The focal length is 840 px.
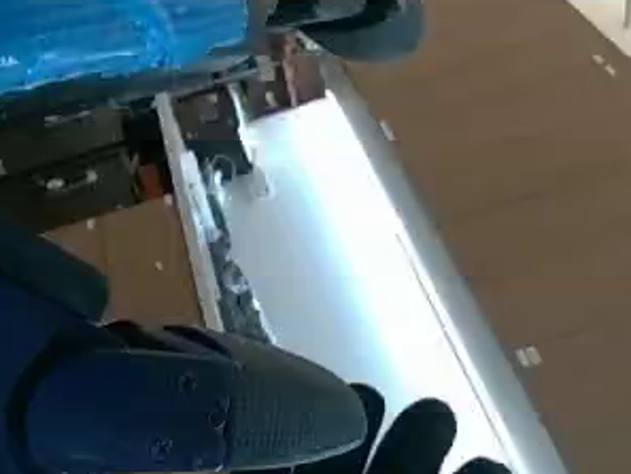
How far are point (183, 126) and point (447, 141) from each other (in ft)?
3.79

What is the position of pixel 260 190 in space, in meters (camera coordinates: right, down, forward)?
(-0.220, -0.184, 3.266)

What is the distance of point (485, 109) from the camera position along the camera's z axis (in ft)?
9.23

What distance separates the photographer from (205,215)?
2873mm

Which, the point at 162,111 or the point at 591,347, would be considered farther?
the point at 162,111

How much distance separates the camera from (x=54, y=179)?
290.8cm

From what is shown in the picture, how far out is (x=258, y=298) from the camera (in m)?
2.86

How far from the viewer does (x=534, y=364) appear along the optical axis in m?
2.08

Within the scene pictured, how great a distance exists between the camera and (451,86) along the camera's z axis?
293.4 centimetres

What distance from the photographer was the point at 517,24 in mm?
3119

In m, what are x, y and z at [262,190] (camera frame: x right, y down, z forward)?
(-0.211, -0.184, 3.264)

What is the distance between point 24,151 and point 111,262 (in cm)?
82.8

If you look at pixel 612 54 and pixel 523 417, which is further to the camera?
pixel 612 54

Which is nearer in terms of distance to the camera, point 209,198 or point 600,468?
point 600,468

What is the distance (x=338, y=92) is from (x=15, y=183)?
1.29 meters

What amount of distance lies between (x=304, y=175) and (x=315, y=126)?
0.31m

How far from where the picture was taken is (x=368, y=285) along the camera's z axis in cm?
283.1

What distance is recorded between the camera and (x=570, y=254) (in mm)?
2305

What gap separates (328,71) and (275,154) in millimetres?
415

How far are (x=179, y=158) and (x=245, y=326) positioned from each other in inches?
27.40

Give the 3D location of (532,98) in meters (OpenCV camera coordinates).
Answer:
(0.715, -0.460, 2.801)
